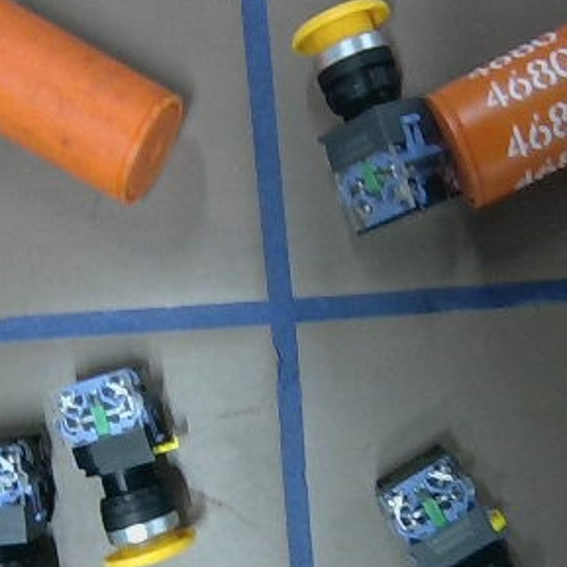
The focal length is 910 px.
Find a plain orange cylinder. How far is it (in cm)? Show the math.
Location: (18, 75)
Opposite edges: (25, 148), (83, 44)
Span in pixels = sqrt((83 - 25)**2 + (148 - 44)**2) = 119 px
Physical span ~ 4.3 cm
Depth = focal length * physical span / span in pixels = 910 * 4.3 / 119 = 32.9 cm
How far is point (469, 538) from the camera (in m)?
0.35
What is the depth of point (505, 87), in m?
0.32
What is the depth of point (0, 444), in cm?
36.1
